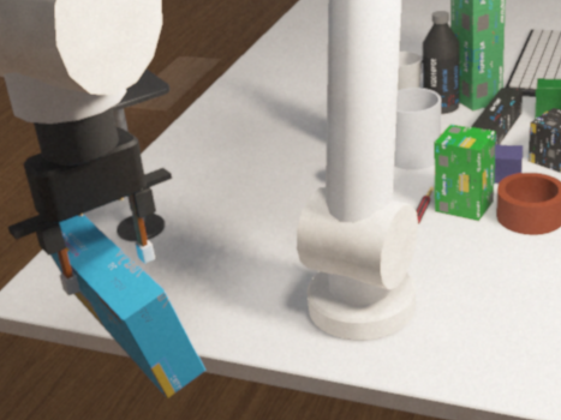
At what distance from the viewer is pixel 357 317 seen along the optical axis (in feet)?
3.88

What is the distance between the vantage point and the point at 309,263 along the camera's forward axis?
1194 millimetres

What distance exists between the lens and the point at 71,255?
77.4cm

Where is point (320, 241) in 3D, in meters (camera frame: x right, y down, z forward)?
(0.049, 0.039, 1.164)

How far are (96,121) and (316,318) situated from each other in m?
0.59

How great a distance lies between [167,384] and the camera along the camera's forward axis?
741 millimetres

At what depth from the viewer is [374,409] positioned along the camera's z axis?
6.694ft

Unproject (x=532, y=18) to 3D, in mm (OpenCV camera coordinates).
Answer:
(551, -419, 2060)

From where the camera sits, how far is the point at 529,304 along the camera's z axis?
1226mm

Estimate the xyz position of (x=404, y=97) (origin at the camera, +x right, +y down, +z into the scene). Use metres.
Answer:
(0.206, -0.187, 1.576)

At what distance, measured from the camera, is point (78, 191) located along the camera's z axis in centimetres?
71.7

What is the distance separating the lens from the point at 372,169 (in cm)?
111.9

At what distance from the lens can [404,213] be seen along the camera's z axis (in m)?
1.16

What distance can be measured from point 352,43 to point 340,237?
0.774 ft
